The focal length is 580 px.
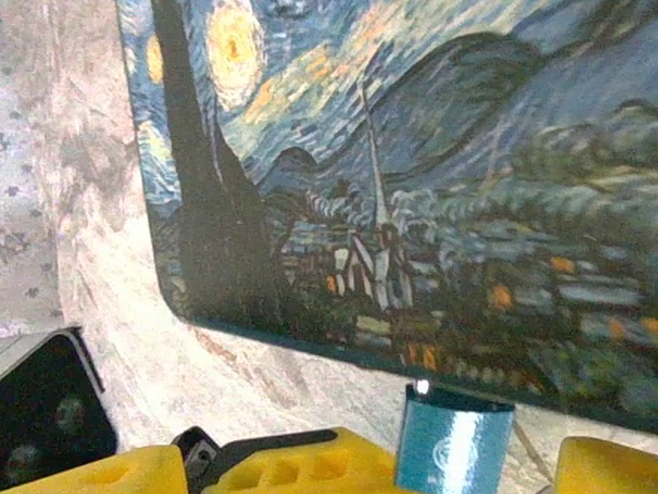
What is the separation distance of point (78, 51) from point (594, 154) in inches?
17.76

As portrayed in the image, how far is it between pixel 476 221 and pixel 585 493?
0.04 m

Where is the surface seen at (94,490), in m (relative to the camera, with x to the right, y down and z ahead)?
(-0.031, 0.032, 0.078)

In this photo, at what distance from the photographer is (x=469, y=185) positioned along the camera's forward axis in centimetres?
7.9

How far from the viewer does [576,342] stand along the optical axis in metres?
0.07

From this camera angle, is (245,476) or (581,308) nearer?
(581,308)

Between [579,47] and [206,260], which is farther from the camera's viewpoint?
[206,260]

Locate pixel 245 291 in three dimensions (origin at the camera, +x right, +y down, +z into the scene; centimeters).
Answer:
(-1.8, 1.0, 13.1)

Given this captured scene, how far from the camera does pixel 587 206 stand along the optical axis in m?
0.07

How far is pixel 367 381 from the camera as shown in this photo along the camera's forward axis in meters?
0.22

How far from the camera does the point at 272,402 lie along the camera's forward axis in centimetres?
28.4

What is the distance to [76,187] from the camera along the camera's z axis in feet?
1.62

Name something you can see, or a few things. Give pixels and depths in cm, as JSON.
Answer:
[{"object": "painted box", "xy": [511, 130], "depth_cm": 7.3}]

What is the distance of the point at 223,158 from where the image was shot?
0.421ft

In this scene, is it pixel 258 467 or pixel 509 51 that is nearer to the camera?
pixel 509 51

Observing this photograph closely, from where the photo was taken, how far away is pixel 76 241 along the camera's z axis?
52.0 centimetres

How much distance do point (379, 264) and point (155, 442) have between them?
393 millimetres
